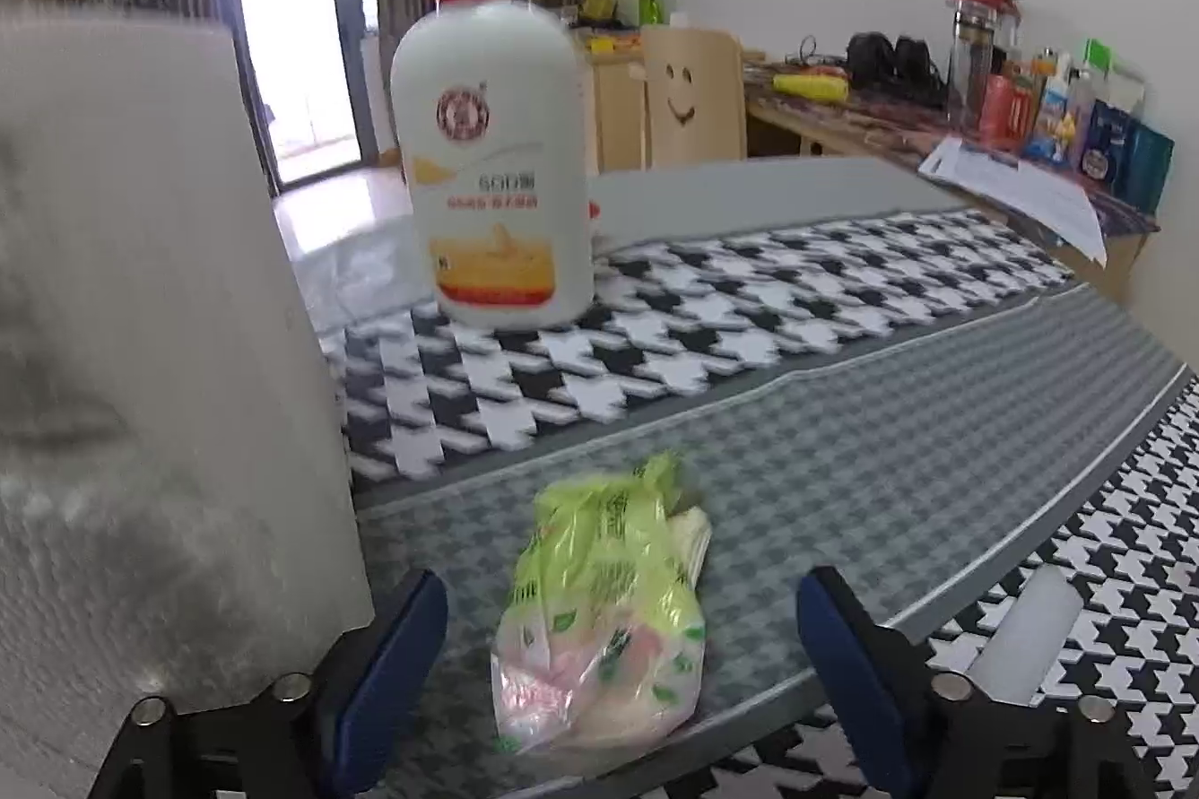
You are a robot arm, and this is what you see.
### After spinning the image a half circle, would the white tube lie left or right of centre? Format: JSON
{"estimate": "left"}

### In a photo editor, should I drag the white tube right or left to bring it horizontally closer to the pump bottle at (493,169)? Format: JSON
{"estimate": "left"}

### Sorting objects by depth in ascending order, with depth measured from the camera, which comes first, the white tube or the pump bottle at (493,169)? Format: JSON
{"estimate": "the white tube"}

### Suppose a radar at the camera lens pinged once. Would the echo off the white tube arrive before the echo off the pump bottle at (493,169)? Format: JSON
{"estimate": "yes"}

